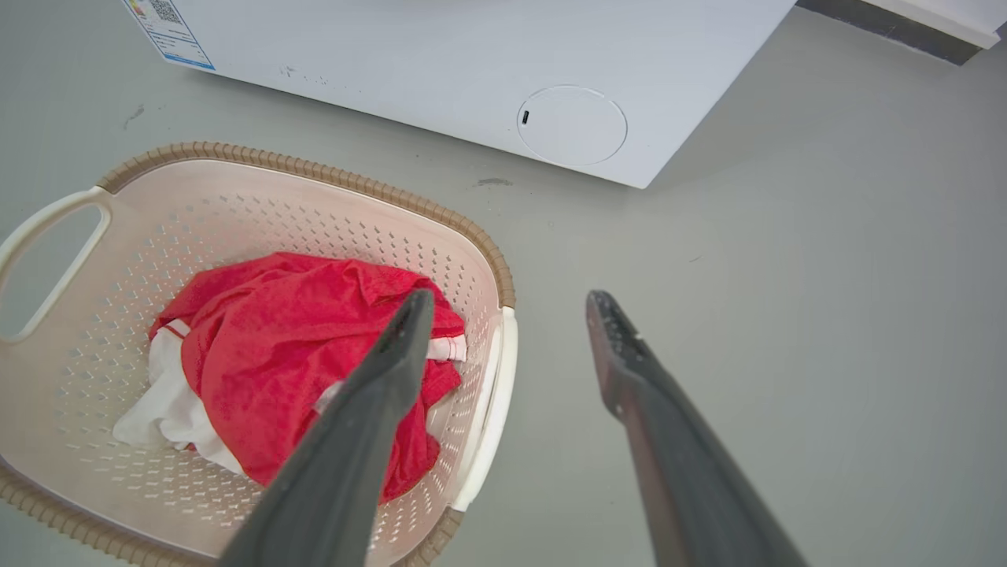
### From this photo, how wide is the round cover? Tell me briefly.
Something like 118 millimeters.

